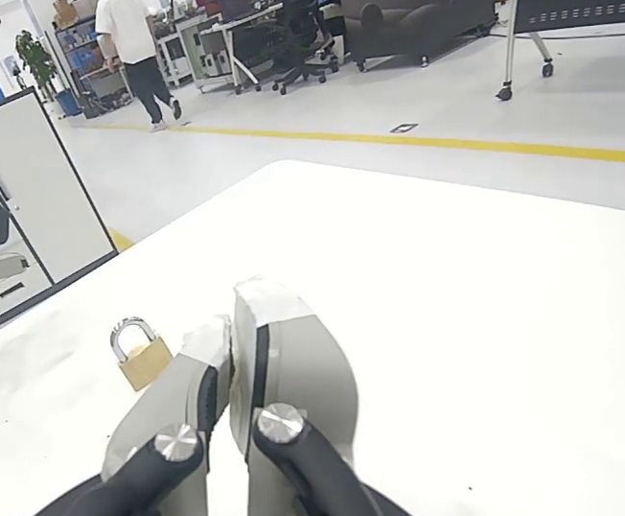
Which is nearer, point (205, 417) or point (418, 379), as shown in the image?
point (205, 417)

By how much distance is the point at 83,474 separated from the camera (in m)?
0.30

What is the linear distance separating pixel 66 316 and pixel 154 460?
51.3 centimetres

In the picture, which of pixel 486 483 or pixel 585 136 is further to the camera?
pixel 585 136

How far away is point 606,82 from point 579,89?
0.13m

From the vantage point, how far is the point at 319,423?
9.7cm

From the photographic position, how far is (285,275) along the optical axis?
1.532 feet

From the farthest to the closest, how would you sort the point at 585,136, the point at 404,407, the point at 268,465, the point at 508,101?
the point at 508,101, the point at 585,136, the point at 404,407, the point at 268,465

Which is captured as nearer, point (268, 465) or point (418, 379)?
point (268, 465)

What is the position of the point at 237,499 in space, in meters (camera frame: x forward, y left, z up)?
(0.260, 0.041, -0.144)

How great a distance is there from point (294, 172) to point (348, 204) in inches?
6.27

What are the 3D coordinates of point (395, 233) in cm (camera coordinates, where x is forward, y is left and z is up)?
(48.1, -8.0, 2.3)

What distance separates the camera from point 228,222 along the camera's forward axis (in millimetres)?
610

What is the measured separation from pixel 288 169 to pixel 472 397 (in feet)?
1.59

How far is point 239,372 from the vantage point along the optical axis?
10.9cm

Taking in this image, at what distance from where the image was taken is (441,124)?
2698mm

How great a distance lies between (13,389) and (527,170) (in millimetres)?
2032

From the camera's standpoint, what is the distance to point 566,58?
3.13m

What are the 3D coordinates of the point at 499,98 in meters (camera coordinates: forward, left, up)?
(2.760, -0.967, 0.832)

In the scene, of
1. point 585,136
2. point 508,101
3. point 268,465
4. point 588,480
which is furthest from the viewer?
point 508,101

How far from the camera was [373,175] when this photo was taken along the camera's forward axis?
609mm

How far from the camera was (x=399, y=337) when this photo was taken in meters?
0.35

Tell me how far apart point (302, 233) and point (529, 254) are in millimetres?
219
